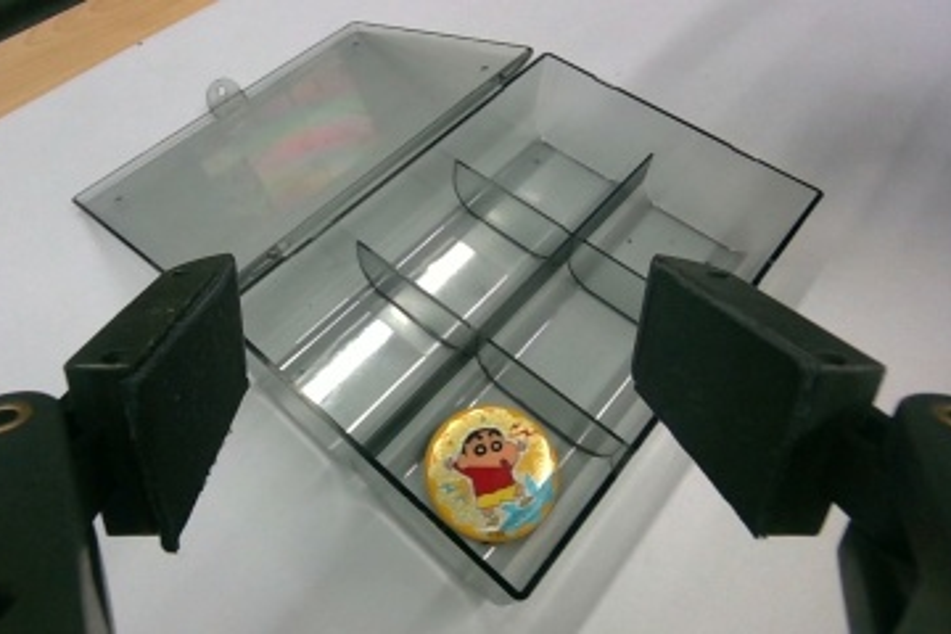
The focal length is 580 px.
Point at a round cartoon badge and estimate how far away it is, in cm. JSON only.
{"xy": [490, 463], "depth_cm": 18.9}
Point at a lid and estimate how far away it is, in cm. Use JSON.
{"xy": [241, 186], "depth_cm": 27.1}
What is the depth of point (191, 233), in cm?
25.6
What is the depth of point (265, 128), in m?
0.291
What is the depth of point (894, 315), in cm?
23.0
